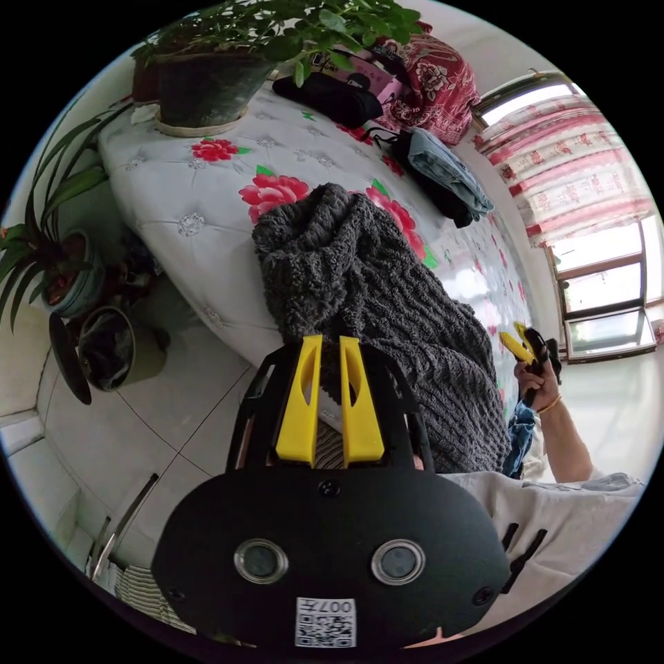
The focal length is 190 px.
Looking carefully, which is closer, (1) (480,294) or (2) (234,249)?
(2) (234,249)

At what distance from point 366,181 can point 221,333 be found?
37.4cm

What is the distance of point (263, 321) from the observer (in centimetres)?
19.3

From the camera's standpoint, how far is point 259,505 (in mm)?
40

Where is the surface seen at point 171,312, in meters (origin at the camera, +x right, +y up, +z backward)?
(-0.766, 0.119, -0.721)

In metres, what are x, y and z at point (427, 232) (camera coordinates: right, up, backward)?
(0.216, 0.246, -0.385)

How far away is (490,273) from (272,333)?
34.88 inches

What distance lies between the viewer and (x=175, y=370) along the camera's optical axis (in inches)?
28.14

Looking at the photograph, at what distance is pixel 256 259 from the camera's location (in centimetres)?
19.1

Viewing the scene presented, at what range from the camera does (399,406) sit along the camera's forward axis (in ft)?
0.254

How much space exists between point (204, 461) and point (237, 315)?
98.6cm

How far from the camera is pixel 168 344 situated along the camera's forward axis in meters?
0.705

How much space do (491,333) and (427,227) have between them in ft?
1.394

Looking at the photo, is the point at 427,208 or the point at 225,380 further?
the point at 225,380

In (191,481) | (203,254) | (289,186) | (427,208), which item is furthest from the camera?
(191,481)

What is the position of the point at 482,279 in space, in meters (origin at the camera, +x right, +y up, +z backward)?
(0.529, 0.207, -0.560)

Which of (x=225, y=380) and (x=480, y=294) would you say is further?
(x=225, y=380)

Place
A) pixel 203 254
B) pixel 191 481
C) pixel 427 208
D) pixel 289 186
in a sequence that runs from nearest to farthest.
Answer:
pixel 203 254 → pixel 289 186 → pixel 427 208 → pixel 191 481

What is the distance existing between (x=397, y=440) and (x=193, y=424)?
1026 mm

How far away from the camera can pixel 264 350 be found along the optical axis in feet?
0.655

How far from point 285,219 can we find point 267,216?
0.019m

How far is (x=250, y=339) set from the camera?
19.6 cm

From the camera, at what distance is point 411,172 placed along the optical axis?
394 millimetres
